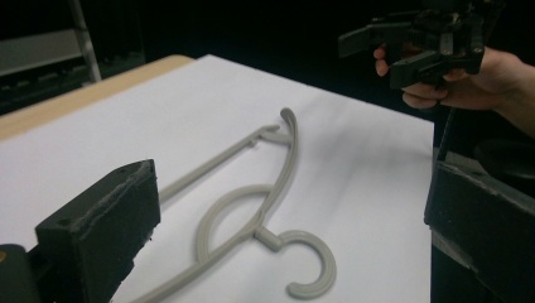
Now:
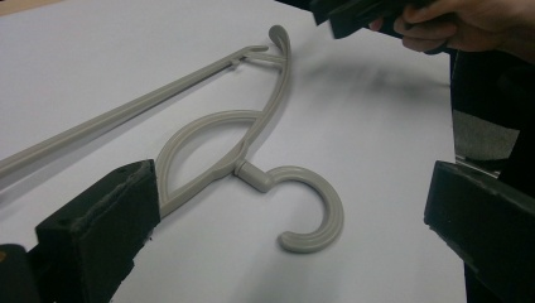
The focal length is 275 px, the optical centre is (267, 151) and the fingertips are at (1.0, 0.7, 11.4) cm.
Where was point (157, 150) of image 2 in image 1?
[198, 218]
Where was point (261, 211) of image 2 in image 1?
[274, 266]
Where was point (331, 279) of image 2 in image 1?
out of view
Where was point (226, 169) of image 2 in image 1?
[249, 233]
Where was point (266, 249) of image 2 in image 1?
[277, 296]
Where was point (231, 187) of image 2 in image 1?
[252, 247]
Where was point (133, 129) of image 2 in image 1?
[179, 201]
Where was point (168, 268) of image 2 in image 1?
out of view
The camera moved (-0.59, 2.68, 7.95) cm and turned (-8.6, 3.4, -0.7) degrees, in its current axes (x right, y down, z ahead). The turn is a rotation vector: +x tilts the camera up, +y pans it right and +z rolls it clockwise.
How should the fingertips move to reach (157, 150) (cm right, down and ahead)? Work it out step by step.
Same point in image 1: (198, 218)
Lens distortion: small
Corrected for the turn = (198, 218) rotated by (8.6, -3.4, 0.7) degrees = (182, 175)
Shift in x = 182 - 157 = 25 px
Pixels from centre = 182 - 267 = -85 px
Depth = (focal length * move right - pixels from centre * move ahead) / shift = (275 * (-0.59) - (-85) * 7.95) / 25 = (-162.25 - (-675.75)) / 25 = 513.5 / 25 = 20.5 cm
Right of the camera = (x - centre x) * depth / focal length = (157 - 267) * 20.5 / 275 = -8.2 cm
Down from the camera = (y - centre y) * depth / focal length = (150 - 151) * 20.5 / 275 = -0.1 cm
From the fingertips = (right, down, depth) - fingertips = (-8.2, -0.1, 20.5) - (1.0, 0.7, 11.4) = (-9.2, -0.8, 9.1) cm
Between the fingers? no
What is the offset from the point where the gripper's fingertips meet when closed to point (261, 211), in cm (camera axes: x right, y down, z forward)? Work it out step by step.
Same point in image 1: (274, 266)
Lens distortion: small
Corrected for the turn = (274, 266) rotated by (8.6, -3.4, 0.7) degrees = (257, 220)
Shift in y = 220 - 211 = 9 px, too small to triangulate
Depth by eye ≈ 18.9 cm
Right of the camera = (x - centre x) * depth / focal length = (261 - 267) * 18.9 / 275 = -0.4 cm
Down from the camera = (y - centre y) * depth / focal length = (211 - 151) * 18.9 / 275 = 4.1 cm
From the fingertips = (right, down, depth) - fingertips = (-0.4, 4.1, 18.9) - (1.0, 0.7, 11.4) = (-1.4, 3.4, 7.5) cm
Between the fingers? no
